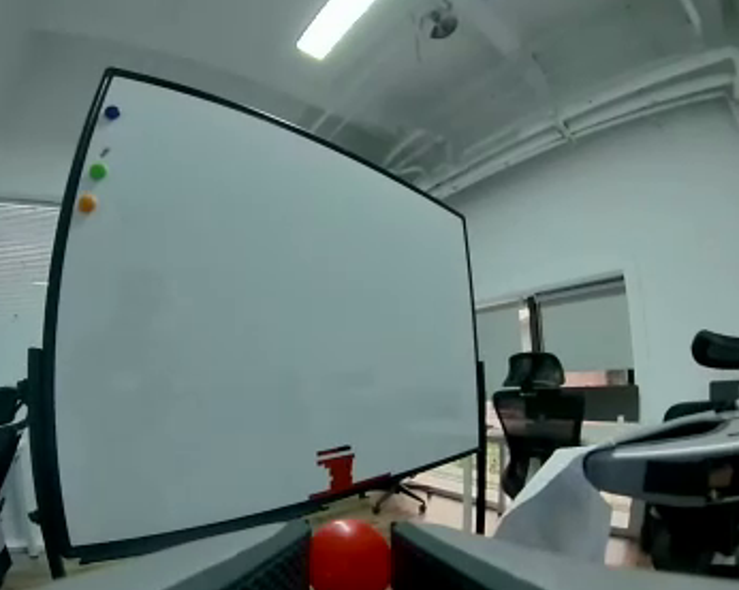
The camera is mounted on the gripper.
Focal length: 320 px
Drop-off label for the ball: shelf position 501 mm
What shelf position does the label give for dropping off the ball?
The label gives a shelf position of 501 mm.

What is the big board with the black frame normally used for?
Writing and drawing with markers

Please give distance of the red ball @ (349,561) from pixel (453,142). Use meters. Answer in a sentence.
I get 3.35 meters.

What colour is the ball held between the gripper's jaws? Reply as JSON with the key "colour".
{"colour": "red"}

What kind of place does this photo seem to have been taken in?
It looks like an indoor office or workroom with white walls.

Tell me if pixel (624,210) is beyond 1 meter from the camera.
Yes.

